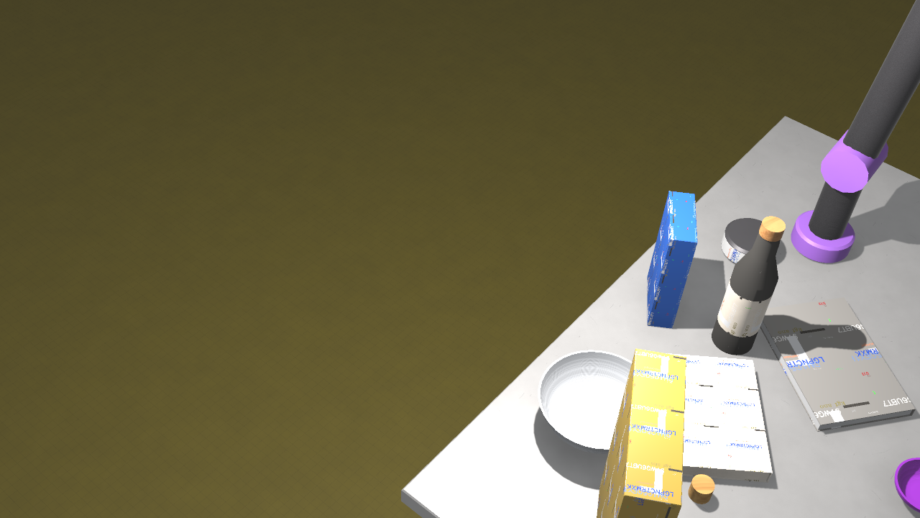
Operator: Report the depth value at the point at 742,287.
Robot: 1.38 metres
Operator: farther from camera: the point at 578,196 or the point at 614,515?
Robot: the point at 578,196
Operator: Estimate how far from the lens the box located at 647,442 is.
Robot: 1.02 metres
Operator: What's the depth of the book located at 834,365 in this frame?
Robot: 1.44 metres
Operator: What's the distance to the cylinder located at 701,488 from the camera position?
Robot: 1.28 metres
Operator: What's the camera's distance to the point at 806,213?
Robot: 1.63 metres
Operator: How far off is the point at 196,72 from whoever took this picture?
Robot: 3.20 metres
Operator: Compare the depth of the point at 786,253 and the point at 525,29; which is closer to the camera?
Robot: the point at 786,253
